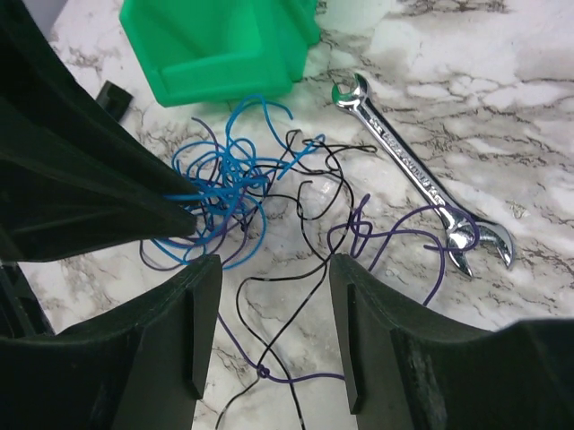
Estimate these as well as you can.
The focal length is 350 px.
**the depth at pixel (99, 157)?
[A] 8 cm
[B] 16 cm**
B

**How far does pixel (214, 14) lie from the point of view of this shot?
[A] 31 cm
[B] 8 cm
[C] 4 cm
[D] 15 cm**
A

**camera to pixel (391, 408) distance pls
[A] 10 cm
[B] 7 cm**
B

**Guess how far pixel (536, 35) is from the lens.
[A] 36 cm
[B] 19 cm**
B

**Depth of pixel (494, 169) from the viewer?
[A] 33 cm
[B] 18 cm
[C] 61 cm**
B

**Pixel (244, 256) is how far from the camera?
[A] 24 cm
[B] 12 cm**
A

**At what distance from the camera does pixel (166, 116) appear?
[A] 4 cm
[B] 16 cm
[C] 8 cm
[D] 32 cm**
D

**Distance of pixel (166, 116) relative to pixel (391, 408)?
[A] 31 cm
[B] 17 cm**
A

